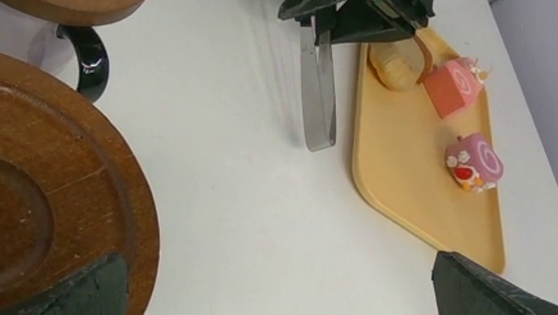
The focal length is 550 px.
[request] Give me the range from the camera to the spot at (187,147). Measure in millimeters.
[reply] 372 millimeters
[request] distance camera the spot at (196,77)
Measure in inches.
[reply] 16.1 inches
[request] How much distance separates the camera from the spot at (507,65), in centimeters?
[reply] 86.4 centimeters
